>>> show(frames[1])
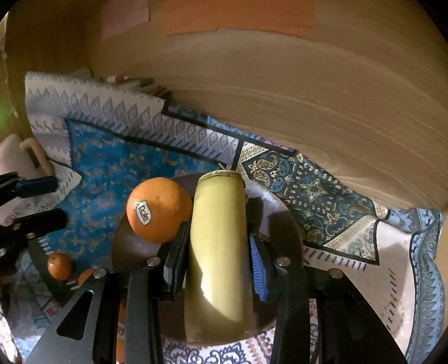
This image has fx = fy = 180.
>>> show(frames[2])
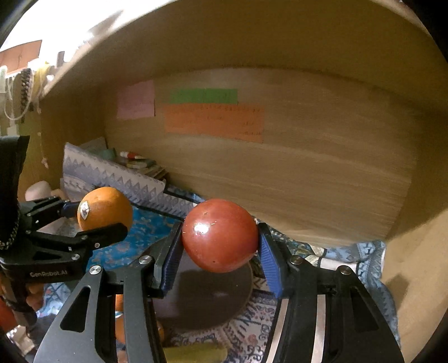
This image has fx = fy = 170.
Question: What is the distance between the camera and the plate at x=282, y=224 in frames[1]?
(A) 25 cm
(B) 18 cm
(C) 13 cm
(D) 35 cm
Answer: (B) 18 cm

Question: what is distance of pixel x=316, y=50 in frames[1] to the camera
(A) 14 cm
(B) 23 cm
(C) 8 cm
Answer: (A) 14 cm

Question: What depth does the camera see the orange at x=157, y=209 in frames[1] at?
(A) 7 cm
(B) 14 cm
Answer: (B) 14 cm

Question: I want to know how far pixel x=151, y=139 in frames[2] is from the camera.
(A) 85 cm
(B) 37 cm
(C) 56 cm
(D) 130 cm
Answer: (B) 37 cm

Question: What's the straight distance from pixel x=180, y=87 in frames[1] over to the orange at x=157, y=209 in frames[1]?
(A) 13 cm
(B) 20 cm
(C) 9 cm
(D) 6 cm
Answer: (B) 20 cm

